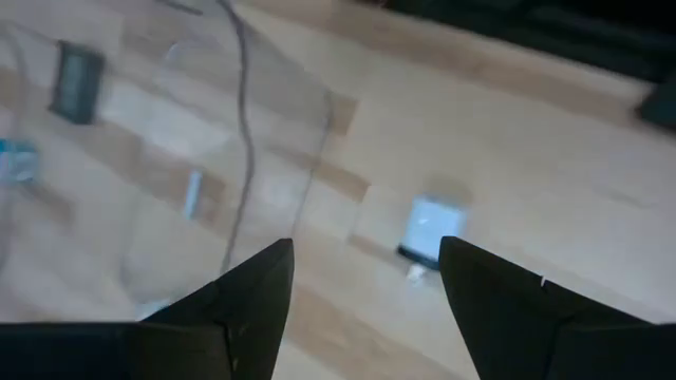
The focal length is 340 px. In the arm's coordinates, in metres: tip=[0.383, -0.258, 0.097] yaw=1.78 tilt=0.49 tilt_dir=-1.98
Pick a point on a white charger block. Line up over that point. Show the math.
White charger block: pixel (437, 220)
Where the gripper would land: (418, 219)
Offset right in the image ≈ 0.010 m
Offset up in the image ≈ 0.001 m
Image right, in the arm's axes = (cos(yaw), sin(yaw)) = (cos(1.78), sin(1.78)) = (-0.208, 0.978)
Image up, in the arm's axes = (-sin(yaw), cos(yaw)) = (-0.978, -0.208)
Move = offset right × image right + offset up × image up = 0.010 × (-0.208, 0.978) + 0.001 × (-0.978, -0.208) = (-0.003, 0.010) m
Target = tip + move = (0.383, -0.258) + (-0.003, 0.010) = (0.380, -0.248) m
Length of the move = √((-0.003)² + 0.010²) = 0.010 m
Lined up before moving (within 0.02 m)? 0.010 < 0.02, so yes
